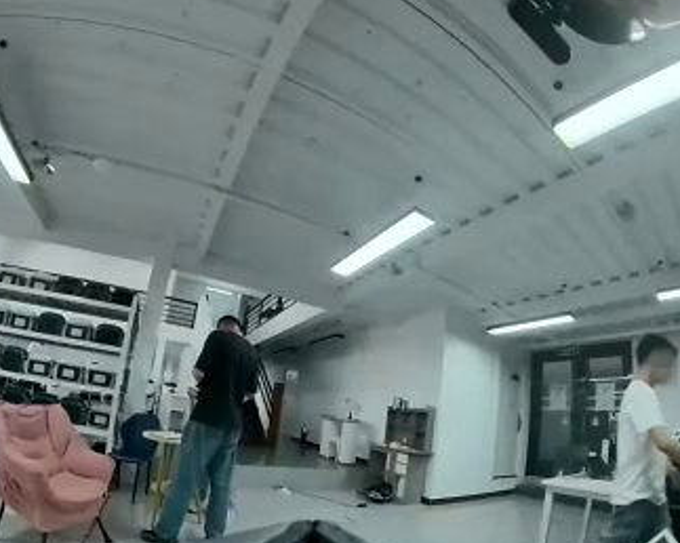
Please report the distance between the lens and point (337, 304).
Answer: roughly 468.7 centimetres
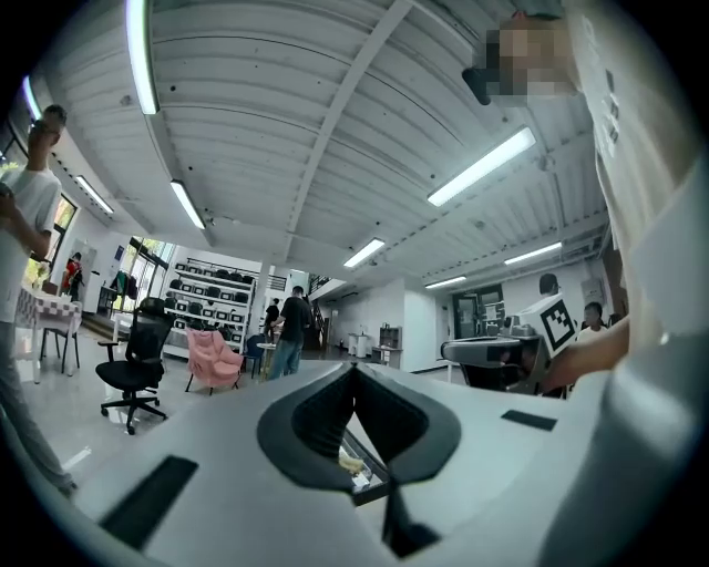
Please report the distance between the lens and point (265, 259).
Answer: roughly 400.1 centimetres
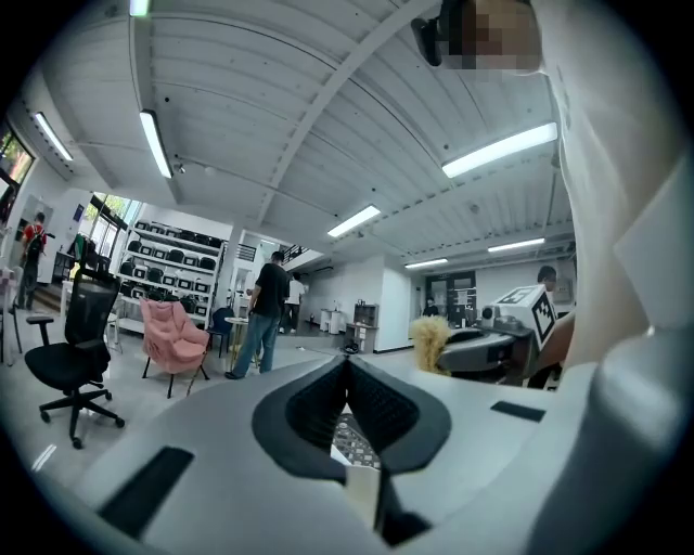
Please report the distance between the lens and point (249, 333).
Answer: roughly 182.1 centimetres
